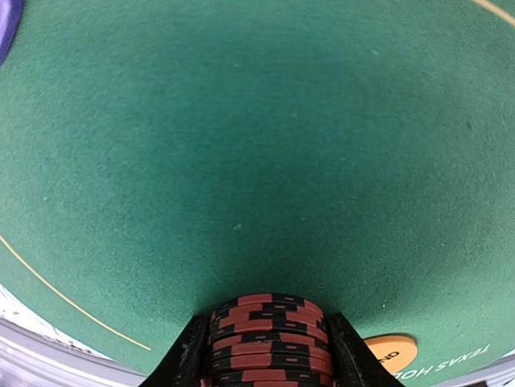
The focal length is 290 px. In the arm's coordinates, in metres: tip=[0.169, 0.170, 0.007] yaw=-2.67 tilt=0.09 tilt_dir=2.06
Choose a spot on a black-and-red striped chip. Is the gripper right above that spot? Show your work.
Black-and-red striped chip: at (275, 348)
Where the gripper would land: (268, 329)
Offset right in the image ≈ 0.002 m
Offset up in the image ≈ 0.024 m (measured in the arm's xy plane; from this camera angle, the point appears below the landing spot)
Image right, in the arm's axes = (cos(yaw), sin(yaw)) = (cos(-2.67), sin(-2.67)) = (-0.891, -0.454)
Image up, in the arm's axes = (-sin(yaw), cos(yaw)) = (0.454, -0.891)
Move = offset right · image right + offset up · image up = 0.002 · (-0.891, -0.454) + 0.024 · (0.454, -0.891) = (0.009, -0.022) m
Goal = tip + move = (0.169, 0.170) + (0.009, -0.022) = (0.178, 0.148) m
Distance to move = √(0.009² + (-0.022)²) = 0.024 m
Lined up (within 0.02 m)? 0.024 ≥ 0.02, so no
